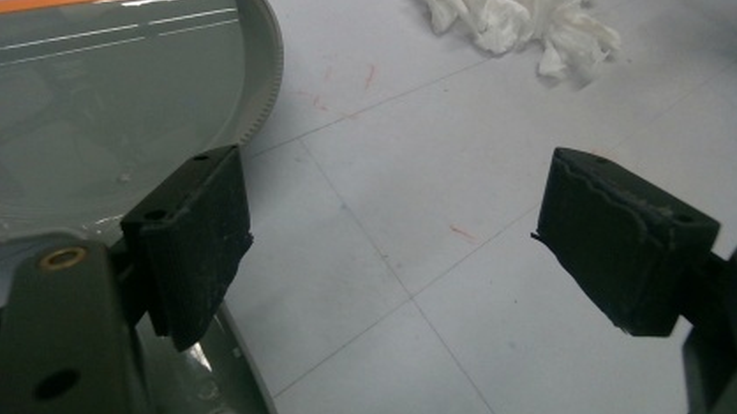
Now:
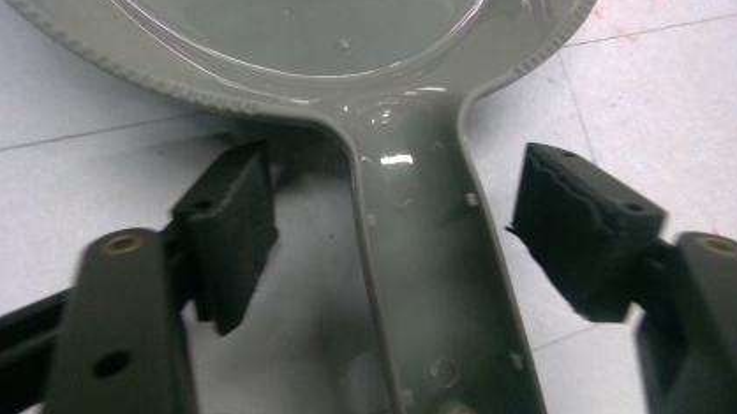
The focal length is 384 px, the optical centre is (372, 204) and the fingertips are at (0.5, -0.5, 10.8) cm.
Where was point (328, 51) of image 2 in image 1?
[110, 186]
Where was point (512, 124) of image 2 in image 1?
[272, 196]
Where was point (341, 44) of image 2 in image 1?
[122, 179]
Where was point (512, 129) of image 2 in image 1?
[273, 200]
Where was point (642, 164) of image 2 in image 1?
[382, 196]
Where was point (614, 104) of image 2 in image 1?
[351, 162]
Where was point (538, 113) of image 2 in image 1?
[293, 184]
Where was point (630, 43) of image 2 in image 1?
[353, 120]
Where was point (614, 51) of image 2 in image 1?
[342, 128]
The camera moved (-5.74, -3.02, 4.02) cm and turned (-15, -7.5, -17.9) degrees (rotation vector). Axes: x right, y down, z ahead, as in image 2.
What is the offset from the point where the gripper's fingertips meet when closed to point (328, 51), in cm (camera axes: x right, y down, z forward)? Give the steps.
In image 1: (110, 186)
Lens distortion: small
Corrected for the turn = (110, 186) rotated by (15, 7.5, 17.9) degrees = (195, 15)
Disparity in x = 195 - 328 = -133 px
Pixels from centre = 195 - 372 = -177 px
Depth = (focal length × move right - pixels from centre × move ahead) / disparity = (384 × (-5.74) - (-177) × 4.02) / (-133) = (-2204.16 - (-711.54)) / (-133) = -1492.62 / (-133) = 11.2 cm
Right of the camera = (x - centre x) × depth / focal length = (328 - 372) × 11.2 / 384 = -1.3 cm
Down from the camera = (y - centre y) × depth / focal length = (51 - 204) × 11.2 / 384 = -4.5 cm
From the fingertips = (right, down, depth) - fingertips = (-1.3, -4.5, 11.2) - (0.5, -0.5, 10.8) = (-1.8, -4.0, 0.4) cm
Between the fingers? no
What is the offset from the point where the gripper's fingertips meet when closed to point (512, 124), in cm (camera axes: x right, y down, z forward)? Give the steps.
In image 1: (272, 196)
Lens distortion: small
Corrected for the turn = (272, 196) rotated by (15, 7.5, 17.9) degrees = (343, 72)
Disparity in x = 343 - 512 = -169 px
Pixels from centre = 343 - 372 = -29 px
Depth = (focal length × move right - pixels from centre × move ahead) / disparity = (384 × (-5.74) - (-29) × 4.02) / (-169) = (-2204.16 - (-116.58)) / (-169) = -2087.58 / (-169) = 12.4 cm
Right of the camera = (x - centre x) × depth / focal length = (512 - 372) × 12.4 / 384 = 4.5 cm
Down from the camera = (y - centre y) × depth / focal length = (124 - 204) × 12.4 / 384 = -2.6 cm
From the fingertips = (right, down, depth) - fingertips = (4.5, -2.6, 12.4) - (0.5, -0.5, 10.8) = (4.0, -2.1, 1.6) cm
Between the fingers? no
